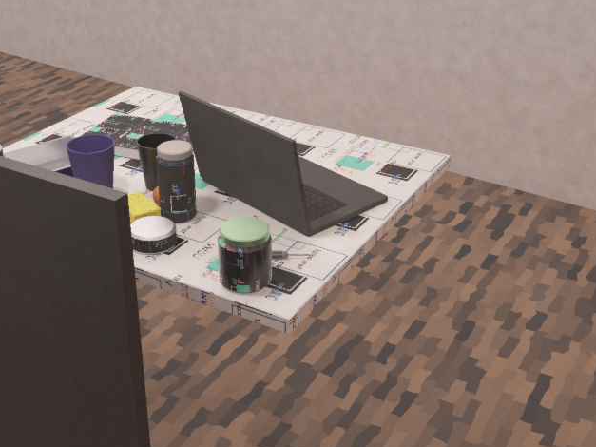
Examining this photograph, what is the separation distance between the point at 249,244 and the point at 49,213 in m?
0.472

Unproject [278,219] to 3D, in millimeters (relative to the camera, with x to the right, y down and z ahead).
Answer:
(-37, -8, 1580)

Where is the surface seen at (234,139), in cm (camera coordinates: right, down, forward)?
(-11.6, -15.3, 154.5)

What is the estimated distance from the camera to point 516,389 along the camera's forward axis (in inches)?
99.80

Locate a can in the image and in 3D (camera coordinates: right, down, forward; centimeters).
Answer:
(153, 235), at (-24.9, 2.0, 146.0)

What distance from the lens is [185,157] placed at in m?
1.514

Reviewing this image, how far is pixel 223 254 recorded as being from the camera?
4.412 feet

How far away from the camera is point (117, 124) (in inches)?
75.88

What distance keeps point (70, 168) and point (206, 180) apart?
27.1cm

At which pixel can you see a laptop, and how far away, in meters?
(270,171), 1.509 meters

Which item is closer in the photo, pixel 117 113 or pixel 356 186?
pixel 356 186

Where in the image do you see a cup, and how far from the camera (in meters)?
(95, 162), 1.580 meters

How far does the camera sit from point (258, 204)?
160.8 centimetres

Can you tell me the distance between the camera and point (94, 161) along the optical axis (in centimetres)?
157.8

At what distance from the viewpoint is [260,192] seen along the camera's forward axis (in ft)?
5.168

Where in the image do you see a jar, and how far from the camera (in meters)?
[176,181], 1.524 meters

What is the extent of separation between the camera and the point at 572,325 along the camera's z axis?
9.265 ft

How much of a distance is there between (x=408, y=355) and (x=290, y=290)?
137.0 centimetres

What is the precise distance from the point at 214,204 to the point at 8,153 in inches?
17.88
